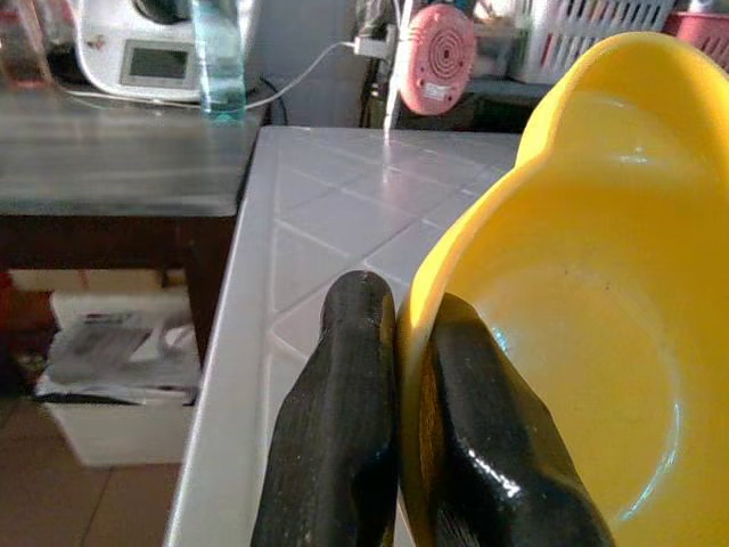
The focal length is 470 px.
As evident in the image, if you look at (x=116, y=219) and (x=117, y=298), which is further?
(x=117, y=298)

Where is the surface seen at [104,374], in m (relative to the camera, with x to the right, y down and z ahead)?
(-0.492, 0.192, 0.877)

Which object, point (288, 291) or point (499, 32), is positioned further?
point (499, 32)

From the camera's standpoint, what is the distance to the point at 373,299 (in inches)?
3.21

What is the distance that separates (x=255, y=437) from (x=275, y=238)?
0.209m

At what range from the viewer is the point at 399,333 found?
0.078m

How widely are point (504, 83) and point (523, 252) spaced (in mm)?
731

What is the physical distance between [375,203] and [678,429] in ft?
1.217

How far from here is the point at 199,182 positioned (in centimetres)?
49.0

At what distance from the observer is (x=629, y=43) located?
0.332 feet

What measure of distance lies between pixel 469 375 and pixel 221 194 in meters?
0.445

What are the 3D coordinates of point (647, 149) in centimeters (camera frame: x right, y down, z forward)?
(7.6, -3.3, 12.1)

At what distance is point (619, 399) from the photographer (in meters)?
0.133

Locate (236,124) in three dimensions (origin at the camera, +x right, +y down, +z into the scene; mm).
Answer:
(-197, -231, 716)

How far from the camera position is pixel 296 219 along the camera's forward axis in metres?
0.424

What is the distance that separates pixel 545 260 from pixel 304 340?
170 mm

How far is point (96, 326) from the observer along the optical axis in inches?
38.80

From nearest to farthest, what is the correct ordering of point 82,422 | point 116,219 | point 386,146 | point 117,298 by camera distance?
point 116,219, point 386,146, point 82,422, point 117,298

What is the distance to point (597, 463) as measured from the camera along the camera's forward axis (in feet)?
0.421

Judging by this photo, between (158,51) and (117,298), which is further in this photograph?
(117,298)

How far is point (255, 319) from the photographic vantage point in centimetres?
28.5

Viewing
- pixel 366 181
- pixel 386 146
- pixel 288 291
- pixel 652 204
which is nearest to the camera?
pixel 652 204

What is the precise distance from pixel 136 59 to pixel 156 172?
0.384m
